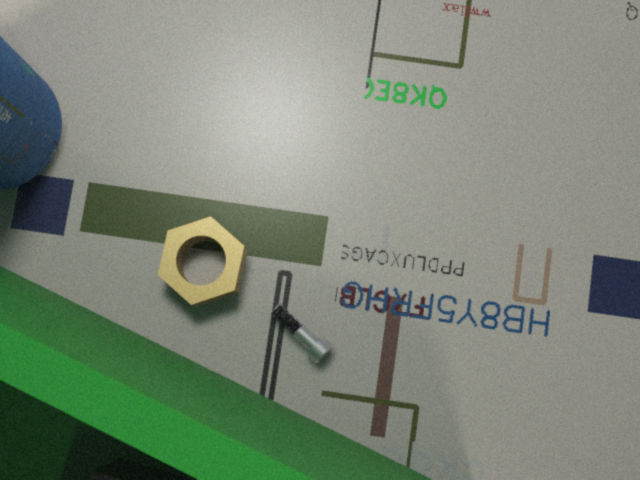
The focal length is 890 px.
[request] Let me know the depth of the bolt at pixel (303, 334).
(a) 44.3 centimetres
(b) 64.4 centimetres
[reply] a
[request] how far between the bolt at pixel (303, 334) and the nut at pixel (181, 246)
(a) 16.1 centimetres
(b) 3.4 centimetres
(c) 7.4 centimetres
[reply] c
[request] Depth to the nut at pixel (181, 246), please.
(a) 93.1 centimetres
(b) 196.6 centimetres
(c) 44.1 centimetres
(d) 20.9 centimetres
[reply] c
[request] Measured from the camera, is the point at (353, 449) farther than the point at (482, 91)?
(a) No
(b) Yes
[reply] a
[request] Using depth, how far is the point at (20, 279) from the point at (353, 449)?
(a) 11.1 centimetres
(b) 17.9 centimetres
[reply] b
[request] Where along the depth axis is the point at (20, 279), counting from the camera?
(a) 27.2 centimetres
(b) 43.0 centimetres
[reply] b
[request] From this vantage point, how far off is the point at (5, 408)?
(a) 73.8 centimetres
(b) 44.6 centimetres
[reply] b
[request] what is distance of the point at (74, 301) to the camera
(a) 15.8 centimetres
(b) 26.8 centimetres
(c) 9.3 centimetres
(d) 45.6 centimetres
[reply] d
